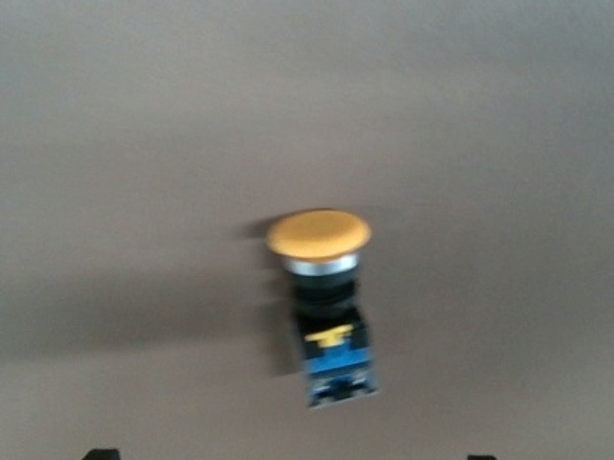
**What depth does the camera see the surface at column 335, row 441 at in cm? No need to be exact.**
30

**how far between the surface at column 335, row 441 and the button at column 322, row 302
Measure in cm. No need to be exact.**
11

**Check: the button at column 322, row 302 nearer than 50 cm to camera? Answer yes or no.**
Yes

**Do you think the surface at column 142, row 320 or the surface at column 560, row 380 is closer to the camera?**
surface at column 142, row 320

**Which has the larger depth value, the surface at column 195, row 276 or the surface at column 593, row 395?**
surface at column 593, row 395

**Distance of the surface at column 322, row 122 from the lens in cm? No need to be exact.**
24

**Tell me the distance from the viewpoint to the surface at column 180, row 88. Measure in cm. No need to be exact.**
22

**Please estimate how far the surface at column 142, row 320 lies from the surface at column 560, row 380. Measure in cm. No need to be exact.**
23

